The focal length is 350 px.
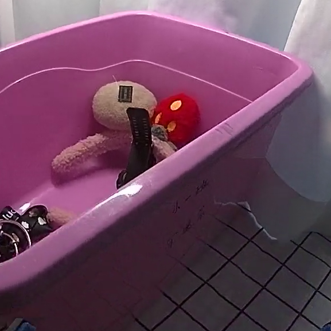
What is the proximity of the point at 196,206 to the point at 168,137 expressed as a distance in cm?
17.4

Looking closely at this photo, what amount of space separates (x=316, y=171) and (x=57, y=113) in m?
0.29

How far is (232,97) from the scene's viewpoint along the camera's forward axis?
390mm

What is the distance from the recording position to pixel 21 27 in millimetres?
483

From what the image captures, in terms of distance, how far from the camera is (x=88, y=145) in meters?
0.42

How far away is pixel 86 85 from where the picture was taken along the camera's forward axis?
41.3 centimetres

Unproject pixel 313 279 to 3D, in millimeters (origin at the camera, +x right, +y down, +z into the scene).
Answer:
(160, 119, 342)

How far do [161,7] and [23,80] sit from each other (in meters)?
0.19

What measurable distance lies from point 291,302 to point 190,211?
0.17 metres

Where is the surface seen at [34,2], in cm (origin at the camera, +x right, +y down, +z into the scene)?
(-19.7, -25.3, 47.0)

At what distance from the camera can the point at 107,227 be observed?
144 millimetres

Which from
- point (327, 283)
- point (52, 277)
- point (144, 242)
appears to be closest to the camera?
point (52, 277)

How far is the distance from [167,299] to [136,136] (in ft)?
0.58

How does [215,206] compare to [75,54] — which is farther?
[75,54]

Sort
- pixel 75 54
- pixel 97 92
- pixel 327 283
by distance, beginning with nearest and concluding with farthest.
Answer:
1. pixel 327 283
2. pixel 75 54
3. pixel 97 92

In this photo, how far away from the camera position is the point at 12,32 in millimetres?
476

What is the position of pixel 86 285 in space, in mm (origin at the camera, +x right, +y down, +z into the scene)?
(-44, 65, 183)

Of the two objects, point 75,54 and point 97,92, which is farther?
point 97,92

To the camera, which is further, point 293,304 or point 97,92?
point 97,92

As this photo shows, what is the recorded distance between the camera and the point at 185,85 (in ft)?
1.39

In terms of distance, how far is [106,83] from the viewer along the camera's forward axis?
0.43 metres

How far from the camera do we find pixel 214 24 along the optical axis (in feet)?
1.25

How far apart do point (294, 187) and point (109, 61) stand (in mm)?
265
